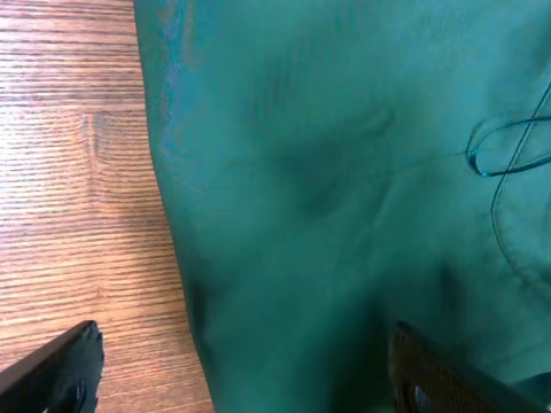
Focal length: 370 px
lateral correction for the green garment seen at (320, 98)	right
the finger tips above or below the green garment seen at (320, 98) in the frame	below
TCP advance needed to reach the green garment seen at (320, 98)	106 mm
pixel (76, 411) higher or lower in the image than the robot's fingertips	lower
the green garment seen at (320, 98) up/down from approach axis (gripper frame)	42 mm up
